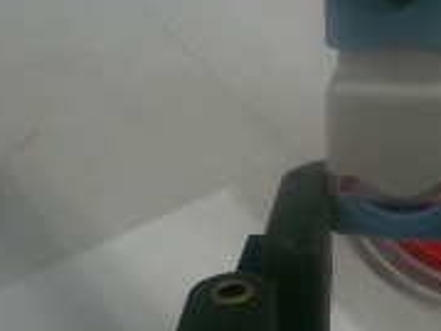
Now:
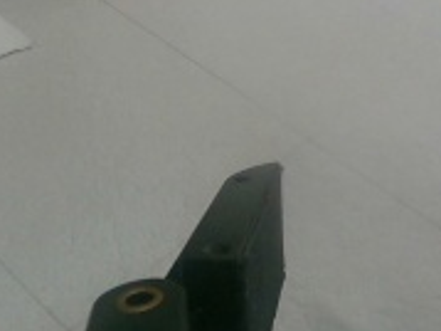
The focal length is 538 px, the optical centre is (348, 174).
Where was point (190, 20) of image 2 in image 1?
out of view
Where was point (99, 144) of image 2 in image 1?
out of view
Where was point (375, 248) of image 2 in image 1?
out of view
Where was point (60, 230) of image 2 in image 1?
out of view
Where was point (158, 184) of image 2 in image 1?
out of view
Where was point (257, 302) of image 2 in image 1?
on the gripper
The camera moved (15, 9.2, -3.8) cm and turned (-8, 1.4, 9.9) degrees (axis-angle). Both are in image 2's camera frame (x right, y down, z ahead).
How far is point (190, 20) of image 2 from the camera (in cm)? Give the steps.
In image 1: out of view, so can't triangulate
Depth ≈ 21.7 cm
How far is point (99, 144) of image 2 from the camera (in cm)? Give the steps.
In image 1: out of view, so can't triangulate
Depth ≈ 17.1 cm
